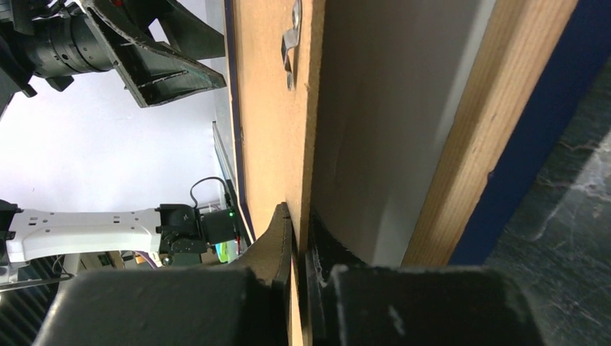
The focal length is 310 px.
farthest of the point at (x=237, y=74) and the point at (x=522, y=231) = The point at (x=237, y=74).
farther item, the point at (x=310, y=117) vs the point at (x=244, y=40) = The point at (x=244, y=40).
far object the point at (x=199, y=98) vs the point at (x=303, y=166) = The point at (x=199, y=98).
the point at (x=206, y=203) depth estimate = 0.95 meters.
the point at (x=310, y=117) → the point at (x=206, y=203) length = 0.92 meters.
distance from the point at (x=303, y=166) to the point at (x=522, y=231) = 0.07 meters.
